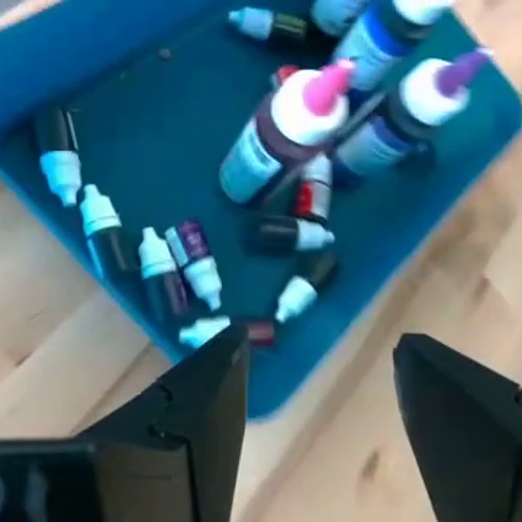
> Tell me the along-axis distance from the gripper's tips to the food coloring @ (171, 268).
12.3 centimeters or so.
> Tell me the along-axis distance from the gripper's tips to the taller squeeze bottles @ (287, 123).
10.2 centimeters or so.
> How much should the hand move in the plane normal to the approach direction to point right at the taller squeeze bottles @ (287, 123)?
Move the gripper 0.9 centimeters left and 4.4 centimeters up.
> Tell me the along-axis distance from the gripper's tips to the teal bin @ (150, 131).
17.4 centimeters or so.
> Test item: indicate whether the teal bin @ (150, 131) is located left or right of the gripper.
Left.
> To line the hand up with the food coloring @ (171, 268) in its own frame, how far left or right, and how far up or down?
In the tool frame, pointing the fingers straight at the food coloring @ (171, 268) calls for a shift of 6.6 centimeters left and 2.6 centimeters down.
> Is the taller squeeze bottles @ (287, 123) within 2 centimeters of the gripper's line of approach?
No.
